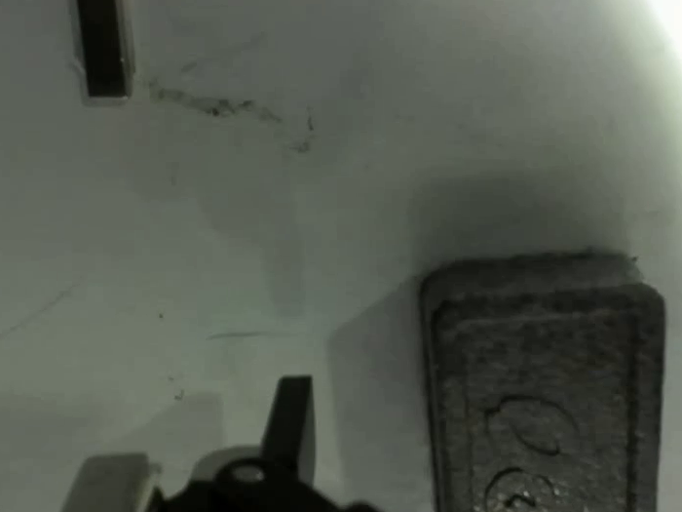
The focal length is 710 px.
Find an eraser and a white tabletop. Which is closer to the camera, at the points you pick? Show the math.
Eraser: pixel (555, 364), depth ≈ 15.2 cm
White tabletop: pixel (248, 248), depth ≈ 18.1 cm
Compare the depths: 15.2 < 18.1
Answer: eraser
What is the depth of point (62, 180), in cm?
17.9
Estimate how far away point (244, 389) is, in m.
0.193
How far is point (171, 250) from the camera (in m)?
0.183
